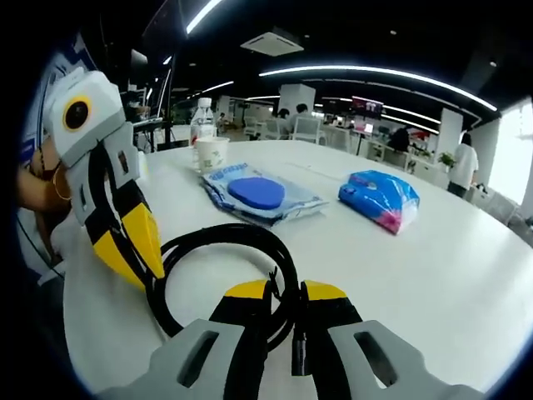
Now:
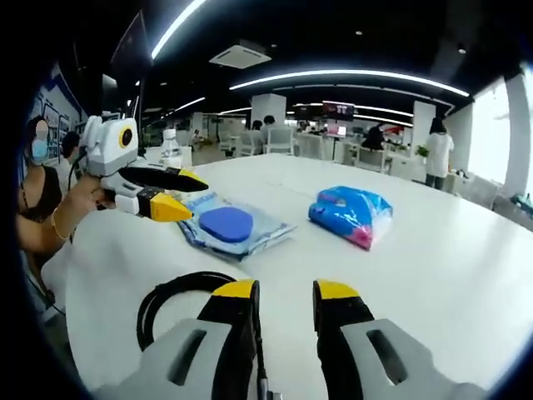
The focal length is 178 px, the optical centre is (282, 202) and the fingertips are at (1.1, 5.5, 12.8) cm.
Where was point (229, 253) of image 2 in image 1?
[260, 217]
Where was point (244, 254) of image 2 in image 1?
[277, 218]
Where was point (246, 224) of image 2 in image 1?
[278, 194]
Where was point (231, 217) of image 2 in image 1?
[262, 186]
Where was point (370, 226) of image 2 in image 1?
[400, 211]
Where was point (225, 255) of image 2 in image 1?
[255, 219]
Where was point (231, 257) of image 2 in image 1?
[262, 221]
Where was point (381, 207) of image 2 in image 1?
[409, 195]
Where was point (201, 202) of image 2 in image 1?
[231, 171]
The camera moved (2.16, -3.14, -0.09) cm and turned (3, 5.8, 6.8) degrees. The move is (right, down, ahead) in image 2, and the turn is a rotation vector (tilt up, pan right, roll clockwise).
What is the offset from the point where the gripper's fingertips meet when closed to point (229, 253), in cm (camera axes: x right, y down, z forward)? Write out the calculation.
Same point in image 1: (260, 217)
Lens distortion: too large to triangulate
Estimated depth ≈ 21.3 cm
Right of the camera ≈ -6.7 cm
Down from the camera ≈ 6.5 cm
Offset = (right, down, depth) - fingertips = (-6.7, 6.5, 21.3) - (1.1, 5.5, 12.8) = (-7.8, 1.0, 8.5) cm
Between the fingers? no
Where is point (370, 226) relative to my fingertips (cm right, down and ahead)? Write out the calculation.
Same point in image 1: (400, 211)
Lens distortion: too large to triangulate
Estimated depth ≈ 24.5 cm
Right of the camera ≈ 13.5 cm
Down from the camera ≈ 3.6 cm
Offset = (right, down, depth) - fingertips = (13.5, 3.6, 24.5) - (1.1, 5.5, 12.8) = (12.4, -1.9, 11.7) cm
Between the fingers? no
